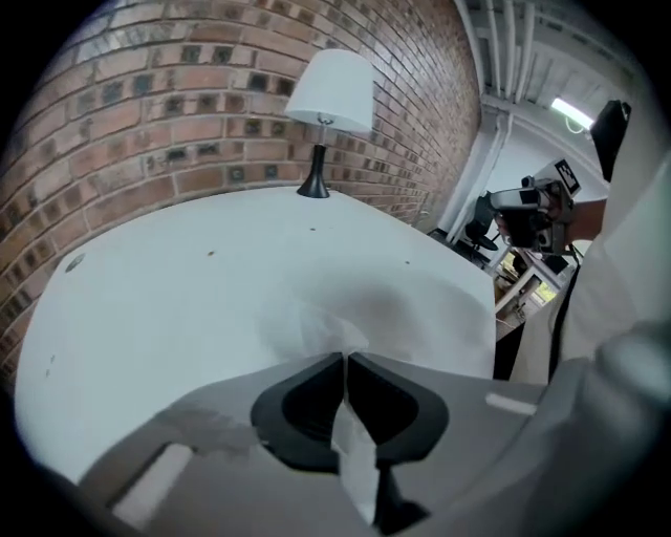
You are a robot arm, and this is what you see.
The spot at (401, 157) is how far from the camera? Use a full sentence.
From where the picture was taken, the spot at (401, 157) is about 30.0 inches away.
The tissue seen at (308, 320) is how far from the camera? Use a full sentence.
From where the picture was taken, the tissue seen at (308, 320) is about 5.1 inches away.
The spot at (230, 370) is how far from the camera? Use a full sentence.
From where the picture was taken, the spot at (230, 370) is about 3.4 inches away.
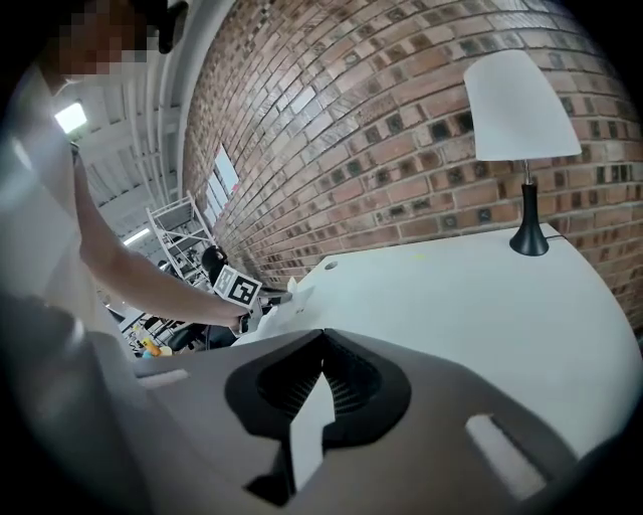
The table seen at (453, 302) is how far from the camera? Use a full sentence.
From where the picture was taken, the table seen at (453, 302) is about 8.0 inches away.
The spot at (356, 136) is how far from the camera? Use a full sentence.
From where the picture was taken, the spot at (356, 136) is about 14.8 inches away.
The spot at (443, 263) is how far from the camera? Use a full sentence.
From where the picture was taken, the spot at (443, 263) is about 11.7 inches away.
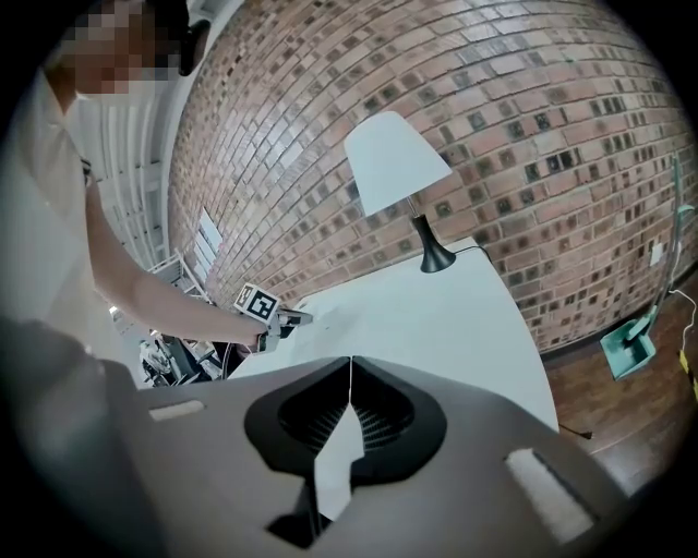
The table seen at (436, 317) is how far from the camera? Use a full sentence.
From where the picture was taken, the table seen at (436, 317) is about 10.0 inches away.
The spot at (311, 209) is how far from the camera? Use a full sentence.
From where the picture was taken, the spot at (311, 209) is about 23.2 inches away.
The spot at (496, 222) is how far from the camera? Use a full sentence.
From where the picture was taken, the spot at (496, 222) is about 14.3 inches away.
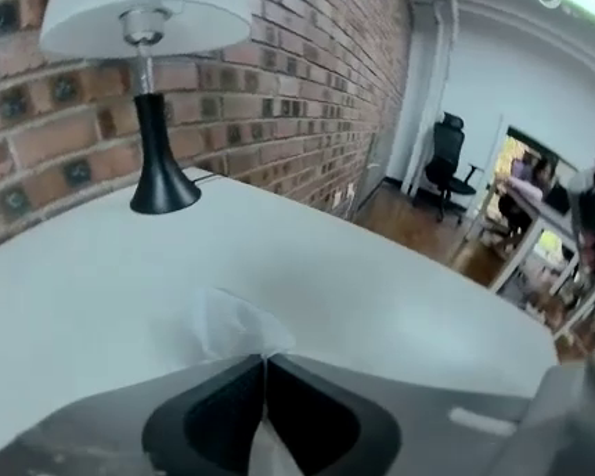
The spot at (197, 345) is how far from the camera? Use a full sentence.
From where the picture was taken, the spot at (197, 345) is about 4.3 inches away.
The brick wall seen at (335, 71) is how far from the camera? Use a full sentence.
From where the picture was taken, the brick wall seen at (335, 71) is about 27.5 inches away.
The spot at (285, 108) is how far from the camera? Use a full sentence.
From where the picture was taken, the spot at (285, 108) is about 21.5 inches away.
